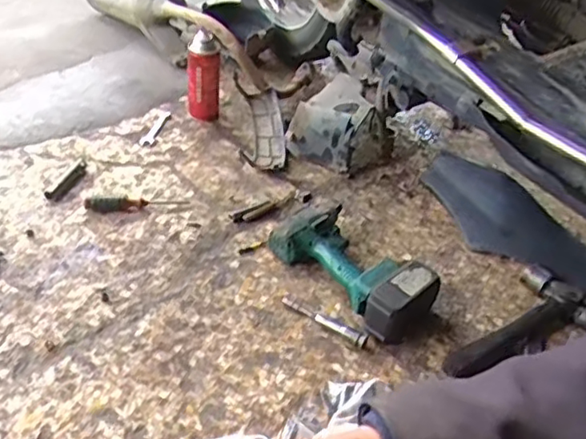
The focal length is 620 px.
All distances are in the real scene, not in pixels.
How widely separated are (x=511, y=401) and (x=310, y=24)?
110.5 centimetres

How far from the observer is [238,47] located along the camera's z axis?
121.5 centimetres

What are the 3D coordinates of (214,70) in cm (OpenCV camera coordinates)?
(-14.8, -28.0, 116.3)

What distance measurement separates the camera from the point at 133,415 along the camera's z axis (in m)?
0.747

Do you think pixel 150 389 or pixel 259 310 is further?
pixel 259 310

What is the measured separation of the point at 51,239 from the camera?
0.946 meters

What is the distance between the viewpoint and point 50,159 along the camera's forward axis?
42.62 inches

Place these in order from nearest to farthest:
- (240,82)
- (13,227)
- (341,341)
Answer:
(341,341), (13,227), (240,82)

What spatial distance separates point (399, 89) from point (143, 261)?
468 millimetres

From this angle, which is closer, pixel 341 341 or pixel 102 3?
pixel 341 341

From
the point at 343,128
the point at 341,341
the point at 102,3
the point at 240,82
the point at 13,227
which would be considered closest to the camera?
the point at 341,341

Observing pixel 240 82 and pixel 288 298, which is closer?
pixel 288 298

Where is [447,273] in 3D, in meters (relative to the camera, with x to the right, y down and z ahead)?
(0.247, 0.086, 0.988)

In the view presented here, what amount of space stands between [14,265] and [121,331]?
19.8 centimetres

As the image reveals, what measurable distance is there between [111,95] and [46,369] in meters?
0.657

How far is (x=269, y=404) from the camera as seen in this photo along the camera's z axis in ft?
2.557

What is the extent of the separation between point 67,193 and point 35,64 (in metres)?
0.495

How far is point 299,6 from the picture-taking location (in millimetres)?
1359

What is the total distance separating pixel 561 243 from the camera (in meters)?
1.033

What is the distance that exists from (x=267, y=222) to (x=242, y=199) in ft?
0.227

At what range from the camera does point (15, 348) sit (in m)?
0.800

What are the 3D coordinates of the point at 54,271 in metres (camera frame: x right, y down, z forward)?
(-0.344, 0.075, 0.898)

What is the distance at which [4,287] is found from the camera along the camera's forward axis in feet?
2.850
